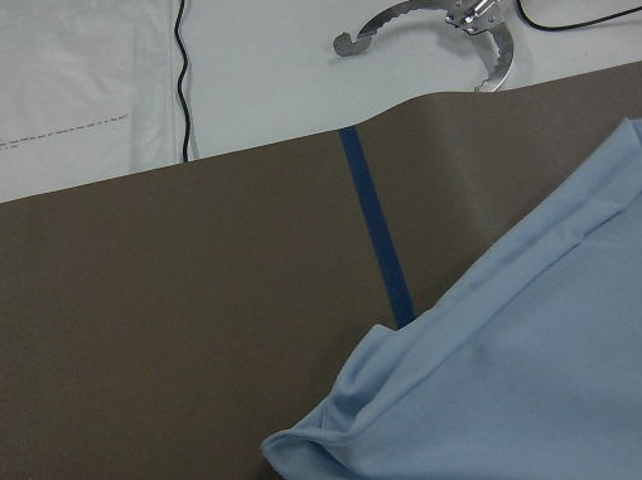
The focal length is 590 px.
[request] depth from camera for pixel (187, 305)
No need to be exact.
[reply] 0.30 metres.
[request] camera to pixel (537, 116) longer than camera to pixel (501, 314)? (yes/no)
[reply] Yes.
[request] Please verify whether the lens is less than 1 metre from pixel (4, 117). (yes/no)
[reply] Yes.
